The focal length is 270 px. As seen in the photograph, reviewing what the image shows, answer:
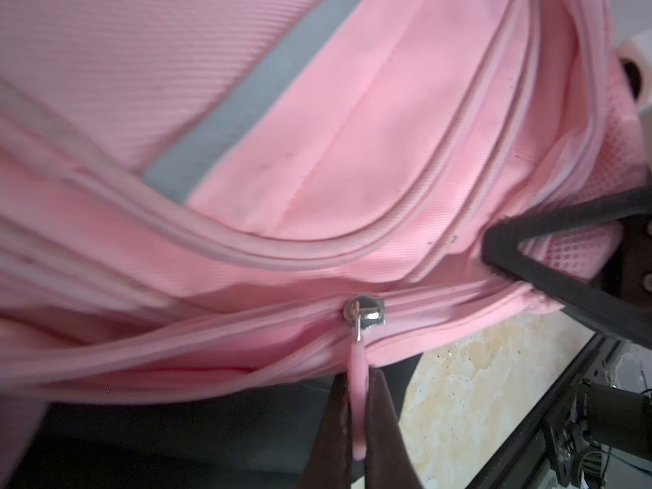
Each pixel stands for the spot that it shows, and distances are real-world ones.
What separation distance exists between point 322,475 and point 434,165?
0.091m

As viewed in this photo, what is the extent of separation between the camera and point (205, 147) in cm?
6.9

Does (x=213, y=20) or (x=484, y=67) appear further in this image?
(x=484, y=67)

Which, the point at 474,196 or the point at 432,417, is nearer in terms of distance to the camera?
the point at 474,196

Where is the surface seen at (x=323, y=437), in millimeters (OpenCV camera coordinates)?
(0, 43, 67)

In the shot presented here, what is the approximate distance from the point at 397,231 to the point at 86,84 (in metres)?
0.088

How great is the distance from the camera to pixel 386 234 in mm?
93

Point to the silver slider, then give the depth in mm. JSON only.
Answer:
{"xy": [363, 312], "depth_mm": 86}

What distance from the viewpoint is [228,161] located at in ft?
0.235

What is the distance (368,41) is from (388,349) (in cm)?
9.7

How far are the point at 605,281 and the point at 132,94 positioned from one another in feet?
0.602

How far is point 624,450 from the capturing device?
0.268 meters

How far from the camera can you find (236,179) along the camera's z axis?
0.073m

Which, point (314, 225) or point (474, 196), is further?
point (474, 196)

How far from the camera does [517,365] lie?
0.925ft

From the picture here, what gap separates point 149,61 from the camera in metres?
0.065

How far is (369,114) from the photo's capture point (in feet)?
0.289

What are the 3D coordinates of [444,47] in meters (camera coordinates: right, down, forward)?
(0.045, -0.069, 0.096)
